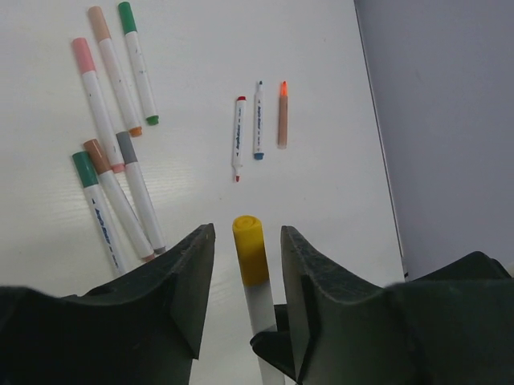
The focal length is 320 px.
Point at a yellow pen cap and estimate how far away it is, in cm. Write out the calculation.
Position in the image: (246, 228)
Endpoints: (237, 252), (264, 248)
Apparent span = sqrt((264 - 237)**2 + (252 - 248)**2) = 27 px
Actual span ~ 1.1 cm
Depth = focal length * actual span / apparent span = 320 * 1.1 / 27 = 13.0 cm
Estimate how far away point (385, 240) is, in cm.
63.3
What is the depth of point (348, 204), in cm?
55.3
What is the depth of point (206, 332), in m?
0.332
